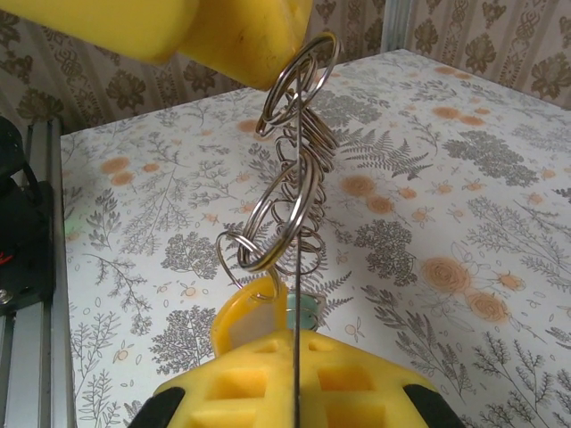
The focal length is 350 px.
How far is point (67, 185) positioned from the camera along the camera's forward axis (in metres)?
0.45

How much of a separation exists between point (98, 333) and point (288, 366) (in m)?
0.28

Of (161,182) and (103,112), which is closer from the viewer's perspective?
(161,182)

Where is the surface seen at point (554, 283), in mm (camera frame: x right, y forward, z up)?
(230, 298, -61)

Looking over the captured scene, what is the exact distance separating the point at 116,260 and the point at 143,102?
41.5 centimetres

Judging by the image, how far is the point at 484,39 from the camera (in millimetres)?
647

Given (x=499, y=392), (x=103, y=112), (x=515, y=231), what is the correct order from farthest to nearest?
(x=103, y=112) → (x=515, y=231) → (x=499, y=392)

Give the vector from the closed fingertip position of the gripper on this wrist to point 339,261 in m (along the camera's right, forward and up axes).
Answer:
(0.047, 0.236, -0.010)

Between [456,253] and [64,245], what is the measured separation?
40.1 centimetres

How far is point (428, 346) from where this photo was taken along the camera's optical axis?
0.863 feet

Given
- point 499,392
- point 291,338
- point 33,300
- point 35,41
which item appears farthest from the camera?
point 35,41

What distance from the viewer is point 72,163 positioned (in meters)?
0.49

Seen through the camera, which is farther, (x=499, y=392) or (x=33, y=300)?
(x=33, y=300)

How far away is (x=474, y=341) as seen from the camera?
264 mm

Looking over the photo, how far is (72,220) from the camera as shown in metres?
0.40

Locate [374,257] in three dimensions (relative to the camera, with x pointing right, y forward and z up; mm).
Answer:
(82, 332, -41)

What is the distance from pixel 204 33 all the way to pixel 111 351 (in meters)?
0.27

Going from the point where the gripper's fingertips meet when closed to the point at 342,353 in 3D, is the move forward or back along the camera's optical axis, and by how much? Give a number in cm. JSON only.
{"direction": "back", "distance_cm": 1.8}

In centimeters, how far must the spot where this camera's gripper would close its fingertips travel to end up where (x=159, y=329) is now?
23.0

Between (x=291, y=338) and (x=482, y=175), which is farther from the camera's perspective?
(x=482, y=175)

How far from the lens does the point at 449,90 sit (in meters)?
0.60

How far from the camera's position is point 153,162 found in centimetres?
47.9

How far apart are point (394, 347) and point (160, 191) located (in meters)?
0.32

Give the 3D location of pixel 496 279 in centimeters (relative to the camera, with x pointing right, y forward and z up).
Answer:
(18.4, 30.5, -5.8)

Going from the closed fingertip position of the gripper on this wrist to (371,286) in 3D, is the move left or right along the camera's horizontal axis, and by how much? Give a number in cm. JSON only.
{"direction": "right", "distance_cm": 7.2}

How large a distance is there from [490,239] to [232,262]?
9.99 inches

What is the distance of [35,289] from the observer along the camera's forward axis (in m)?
0.31
